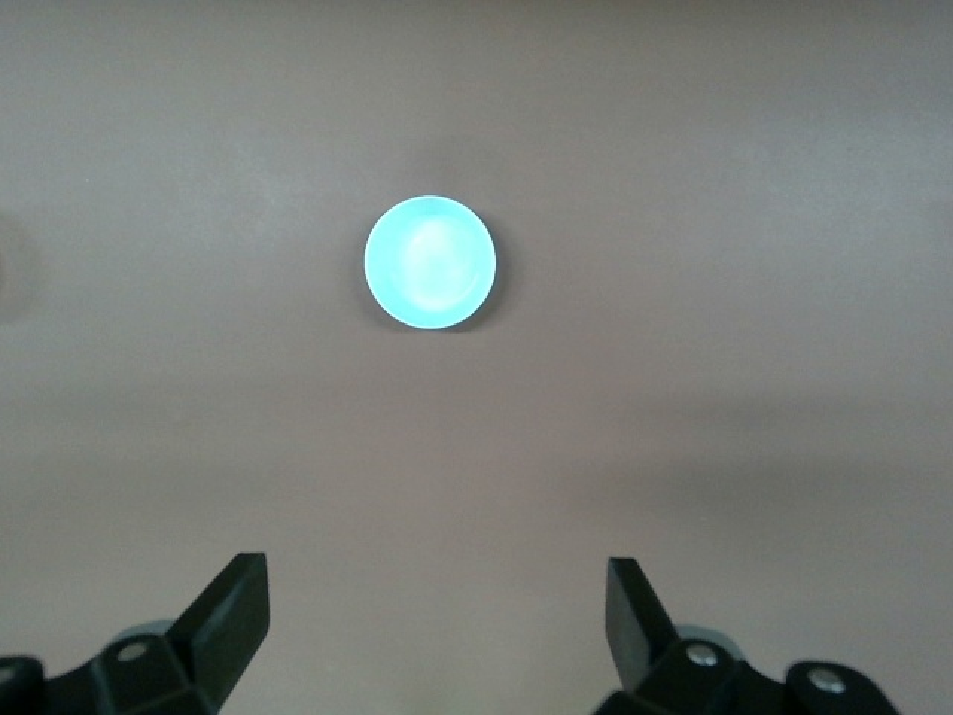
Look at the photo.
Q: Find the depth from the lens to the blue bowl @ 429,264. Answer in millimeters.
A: Close to 559 millimeters.
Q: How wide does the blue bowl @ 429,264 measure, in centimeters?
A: I'd say 12.4 centimeters.
